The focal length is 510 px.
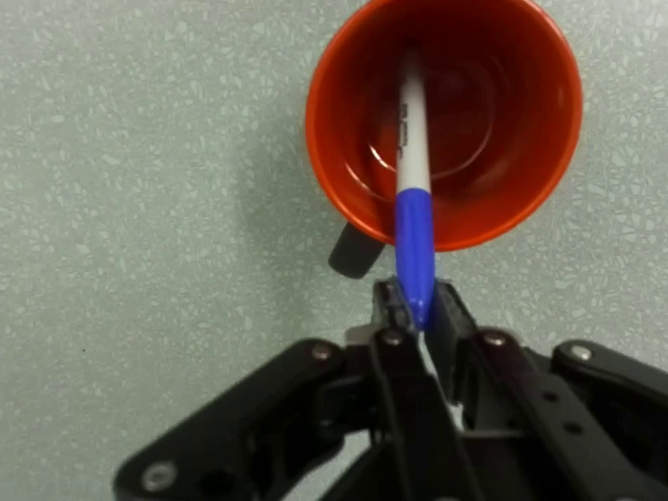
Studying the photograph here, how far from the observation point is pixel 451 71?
23.1 cm

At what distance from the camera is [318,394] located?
11.3 centimetres

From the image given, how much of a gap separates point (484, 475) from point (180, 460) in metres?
0.052

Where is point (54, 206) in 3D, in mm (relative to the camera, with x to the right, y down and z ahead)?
(-160, -25, 289)

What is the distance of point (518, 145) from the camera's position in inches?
8.24

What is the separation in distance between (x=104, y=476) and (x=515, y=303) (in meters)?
0.289

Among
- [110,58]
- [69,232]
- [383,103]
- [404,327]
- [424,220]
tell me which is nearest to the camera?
[404,327]

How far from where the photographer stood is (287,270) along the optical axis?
28.2cm

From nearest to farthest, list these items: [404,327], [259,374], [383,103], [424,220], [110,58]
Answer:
[259,374], [404,327], [424,220], [383,103], [110,58]

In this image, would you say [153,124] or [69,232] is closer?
[153,124]

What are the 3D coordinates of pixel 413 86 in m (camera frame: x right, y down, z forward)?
(0.032, -0.066, 0.207)

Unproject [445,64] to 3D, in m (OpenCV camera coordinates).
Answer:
(0.049, -0.083, 0.229)

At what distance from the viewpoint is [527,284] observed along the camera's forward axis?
0.874 feet

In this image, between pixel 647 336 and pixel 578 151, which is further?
pixel 647 336

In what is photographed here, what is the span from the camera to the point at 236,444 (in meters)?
0.091

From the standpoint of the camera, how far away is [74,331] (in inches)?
12.25

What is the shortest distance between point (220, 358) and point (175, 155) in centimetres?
12.1

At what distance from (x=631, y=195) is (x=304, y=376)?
0.209m

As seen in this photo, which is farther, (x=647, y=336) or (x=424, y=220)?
(x=647, y=336)

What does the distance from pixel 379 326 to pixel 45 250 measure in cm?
24.0

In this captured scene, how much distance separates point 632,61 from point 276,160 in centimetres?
17.0

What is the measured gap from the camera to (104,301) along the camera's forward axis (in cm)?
30.2

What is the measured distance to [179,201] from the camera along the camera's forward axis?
0.913ft
